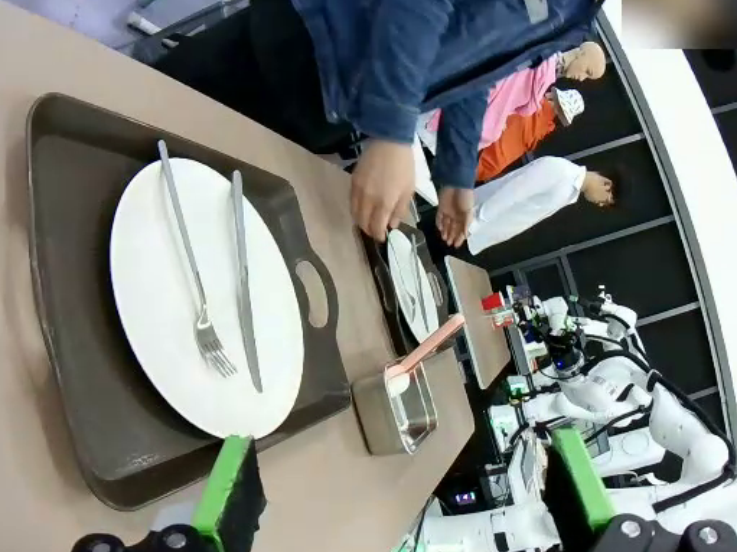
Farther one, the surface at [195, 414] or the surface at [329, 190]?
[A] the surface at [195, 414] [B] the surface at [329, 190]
[B]

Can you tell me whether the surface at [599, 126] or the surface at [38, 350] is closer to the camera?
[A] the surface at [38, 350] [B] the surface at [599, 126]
[A]

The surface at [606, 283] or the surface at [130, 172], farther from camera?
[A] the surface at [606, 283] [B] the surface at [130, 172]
[A]

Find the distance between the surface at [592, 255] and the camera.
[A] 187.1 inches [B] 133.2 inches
[A]

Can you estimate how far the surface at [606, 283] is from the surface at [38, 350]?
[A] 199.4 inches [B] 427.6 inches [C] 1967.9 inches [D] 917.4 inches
[A]

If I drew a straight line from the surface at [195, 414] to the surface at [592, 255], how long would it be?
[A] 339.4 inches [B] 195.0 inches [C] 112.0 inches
[B]

